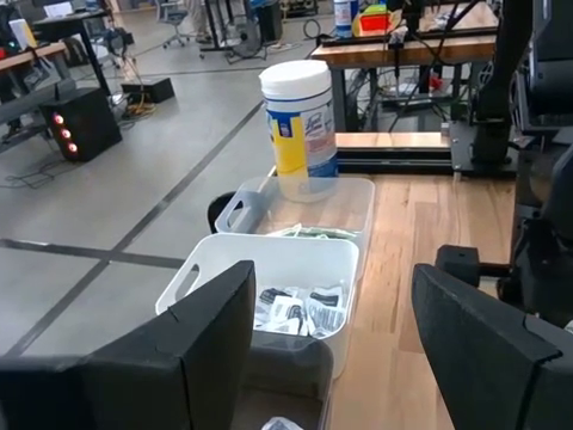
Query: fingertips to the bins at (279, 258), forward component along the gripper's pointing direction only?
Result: The bins at (279, 258) is 32.9 centimetres ahead.
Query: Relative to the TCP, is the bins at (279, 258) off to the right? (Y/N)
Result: N.
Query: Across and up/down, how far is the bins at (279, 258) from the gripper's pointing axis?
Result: It's 4.4 centimetres to the left and 15.1 centimetres down in the gripper's frame.
